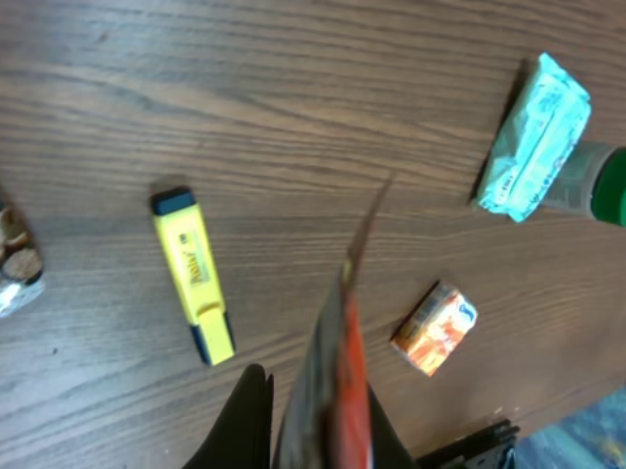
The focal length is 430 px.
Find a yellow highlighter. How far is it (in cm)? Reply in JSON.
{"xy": [179, 222], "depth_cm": 23.0}
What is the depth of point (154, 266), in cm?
24.6
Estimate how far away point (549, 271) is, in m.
0.499
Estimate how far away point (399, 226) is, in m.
0.340
